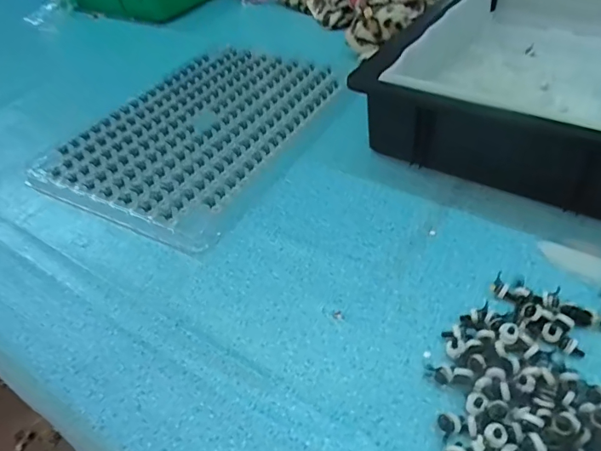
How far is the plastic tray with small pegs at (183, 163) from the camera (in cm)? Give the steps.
Edges: (95, 215), (327, 65)
Actual span ≈ 34.6 cm
Apparent span = √((327 - 95)² + (215 - 65)²) = 276 px
Focal length ≈ 480 px
Depth = focal length · actual span / apparent span = 480 · 34.6 / 276 = 60.2 cm
